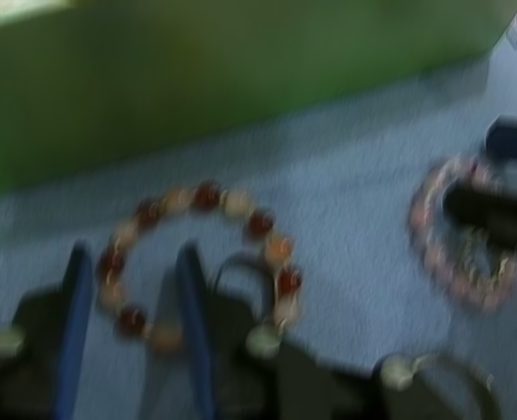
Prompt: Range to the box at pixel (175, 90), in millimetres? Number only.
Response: 116

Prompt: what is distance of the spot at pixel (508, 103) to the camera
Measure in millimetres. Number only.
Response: 194

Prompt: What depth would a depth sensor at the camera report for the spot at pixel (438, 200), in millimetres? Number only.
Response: 161

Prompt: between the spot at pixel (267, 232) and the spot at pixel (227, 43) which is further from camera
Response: spot at pixel (267, 232)

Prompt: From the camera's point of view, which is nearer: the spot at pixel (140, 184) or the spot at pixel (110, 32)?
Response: spot at pixel (110, 32)

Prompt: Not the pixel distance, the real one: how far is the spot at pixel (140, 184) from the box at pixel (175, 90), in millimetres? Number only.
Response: 37

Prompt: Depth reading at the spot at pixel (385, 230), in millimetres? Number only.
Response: 151

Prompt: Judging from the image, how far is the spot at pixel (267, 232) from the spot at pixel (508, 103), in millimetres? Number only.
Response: 147

